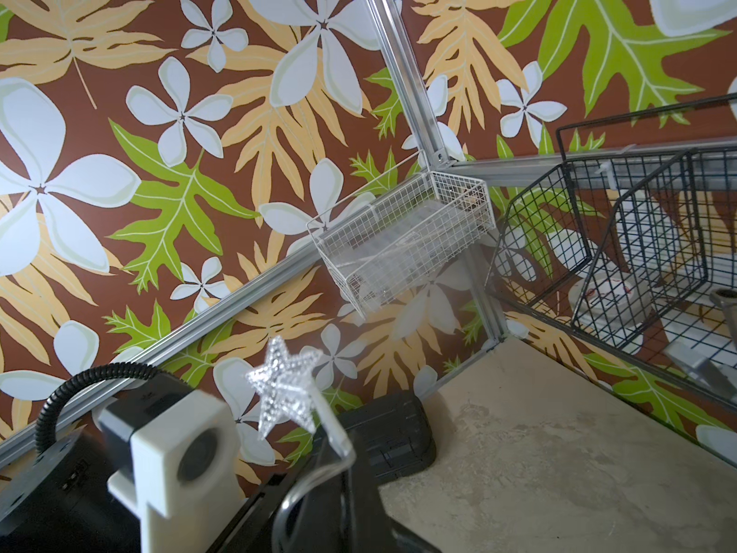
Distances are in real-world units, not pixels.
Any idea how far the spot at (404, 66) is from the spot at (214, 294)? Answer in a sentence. Measured point to point, the spot at (404, 66) and the spot at (214, 294) are 50.9 centimeters apart.
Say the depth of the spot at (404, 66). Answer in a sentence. Looking through the camera, the spot at (404, 66) is about 55.1 centimeters away.
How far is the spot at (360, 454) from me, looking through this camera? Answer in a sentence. In this image, the depth of the spot at (360, 454) is roughly 8.4 centimeters.
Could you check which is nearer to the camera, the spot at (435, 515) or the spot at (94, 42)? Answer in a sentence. Between the spot at (94, 42) and the spot at (435, 515), the nearer to the camera turns out to be the spot at (94, 42).
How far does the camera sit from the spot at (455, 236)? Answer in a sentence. From where the picture was taken, the spot at (455, 236) is about 50.9 centimeters away.
